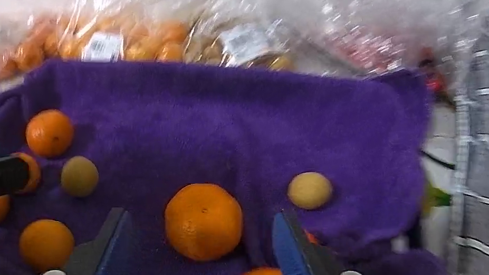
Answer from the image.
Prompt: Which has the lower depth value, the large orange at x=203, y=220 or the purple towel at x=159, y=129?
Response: It's the large orange.

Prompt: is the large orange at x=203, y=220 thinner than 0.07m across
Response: yes

